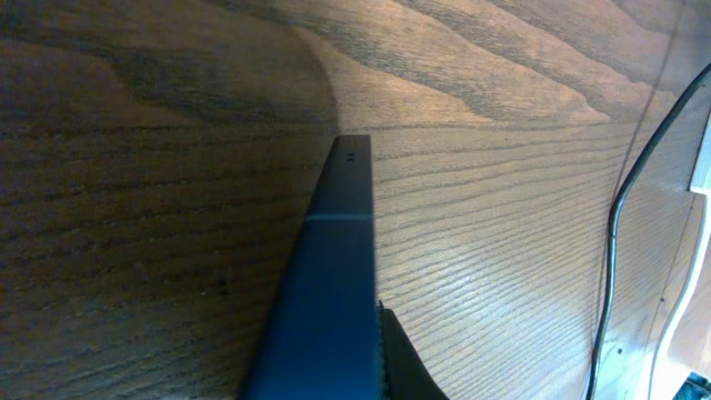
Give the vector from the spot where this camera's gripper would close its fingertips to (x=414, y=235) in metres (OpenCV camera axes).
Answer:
(0.019, -0.023, 0.020)

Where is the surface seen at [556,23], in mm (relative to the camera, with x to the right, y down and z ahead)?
(75, -67, 136)

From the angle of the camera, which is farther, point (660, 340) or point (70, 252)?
point (660, 340)

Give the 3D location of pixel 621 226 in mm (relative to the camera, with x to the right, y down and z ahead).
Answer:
(172, 17, 233)

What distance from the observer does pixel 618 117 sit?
0.623ft

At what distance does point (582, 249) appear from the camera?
20.3 centimetres

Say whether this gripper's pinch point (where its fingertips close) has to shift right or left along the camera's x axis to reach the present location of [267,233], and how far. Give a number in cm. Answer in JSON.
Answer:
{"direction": "left", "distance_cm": 2.0}

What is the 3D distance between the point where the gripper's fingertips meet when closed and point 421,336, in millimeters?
45

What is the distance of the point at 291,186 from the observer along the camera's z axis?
0.09 meters

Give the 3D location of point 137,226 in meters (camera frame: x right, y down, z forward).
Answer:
(-0.042, 0.005, 0.068)

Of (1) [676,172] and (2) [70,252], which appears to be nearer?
(2) [70,252]

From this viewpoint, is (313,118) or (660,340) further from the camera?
(660,340)

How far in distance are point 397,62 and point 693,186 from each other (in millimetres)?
359

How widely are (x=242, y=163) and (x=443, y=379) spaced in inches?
4.80

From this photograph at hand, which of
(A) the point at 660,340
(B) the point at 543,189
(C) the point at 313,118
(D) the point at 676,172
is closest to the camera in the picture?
(C) the point at 313,118

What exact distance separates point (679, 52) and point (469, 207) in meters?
0.21

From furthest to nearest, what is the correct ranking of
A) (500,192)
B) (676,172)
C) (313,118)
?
(676,172) > (500,192) > (313,118)

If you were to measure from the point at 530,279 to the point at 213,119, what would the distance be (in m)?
0.16

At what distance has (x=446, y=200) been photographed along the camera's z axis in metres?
0.12

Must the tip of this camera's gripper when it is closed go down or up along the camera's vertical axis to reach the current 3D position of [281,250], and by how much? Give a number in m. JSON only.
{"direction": "up", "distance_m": 0.022}

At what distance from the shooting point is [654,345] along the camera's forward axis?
382 millimetres

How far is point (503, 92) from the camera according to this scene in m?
0.13

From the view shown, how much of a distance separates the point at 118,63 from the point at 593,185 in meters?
0.21

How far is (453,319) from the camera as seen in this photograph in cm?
14.1

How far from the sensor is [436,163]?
0.374 feet

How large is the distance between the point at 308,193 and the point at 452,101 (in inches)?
2.19

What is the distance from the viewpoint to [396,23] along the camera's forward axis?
3.65 inches
